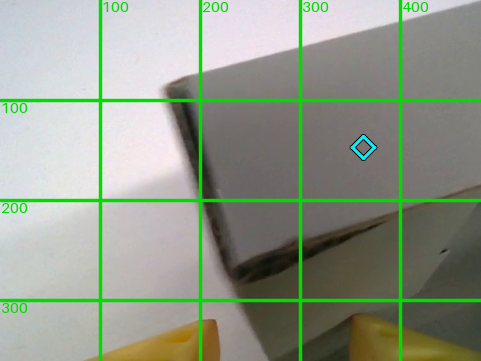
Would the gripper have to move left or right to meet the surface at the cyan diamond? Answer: right
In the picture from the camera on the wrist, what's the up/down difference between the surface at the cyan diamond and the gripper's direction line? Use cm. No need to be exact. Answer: 6 up
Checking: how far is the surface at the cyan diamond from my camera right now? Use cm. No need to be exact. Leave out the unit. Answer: 6
